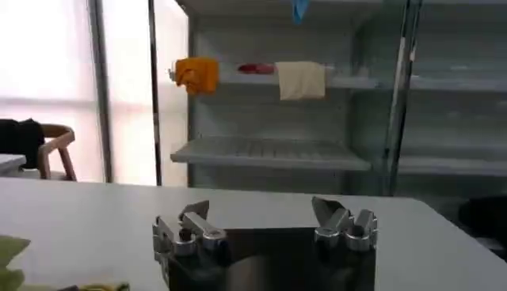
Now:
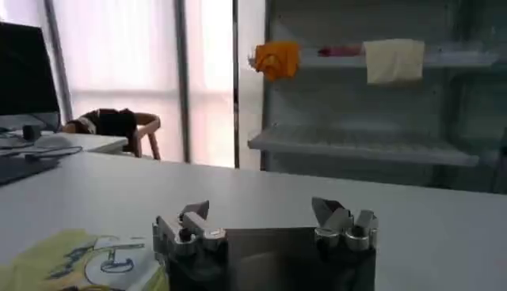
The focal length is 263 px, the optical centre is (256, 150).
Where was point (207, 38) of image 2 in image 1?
[128, 47]
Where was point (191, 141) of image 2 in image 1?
[112, 154]
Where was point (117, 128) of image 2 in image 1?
[19, 141]
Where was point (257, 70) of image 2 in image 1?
[178, 84]
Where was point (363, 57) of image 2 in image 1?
[275, 76]
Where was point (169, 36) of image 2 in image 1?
[84, 42]
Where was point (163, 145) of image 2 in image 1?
[78, 160]
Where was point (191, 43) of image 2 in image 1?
[110, 51]
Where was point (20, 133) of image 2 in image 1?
out of view
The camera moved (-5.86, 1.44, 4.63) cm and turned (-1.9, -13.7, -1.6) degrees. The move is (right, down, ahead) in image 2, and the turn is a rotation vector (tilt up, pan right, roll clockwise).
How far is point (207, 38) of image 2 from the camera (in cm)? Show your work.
Match in image 1: (128, 47)
Lens distortion: small
Without the rotation = (128, 47) rotated by (1.9, 13.7, 1.6) degrees = (201, 43)
Disparity in x = 201 - 207 = -6 px, too small to triangulate
Estimated depth ≈ 178.1 cm
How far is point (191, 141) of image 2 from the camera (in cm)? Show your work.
Match in image 1: (112, 154)
Lens distortion: small
Without the rotation = (112, 154) rotated by (1.9, 13.7, 1.6) degrees = (186, 142)
Disparity in x = 186 - 191 = -5 px, too small to triangulate
Estimated depth ≈ 202.5 cm
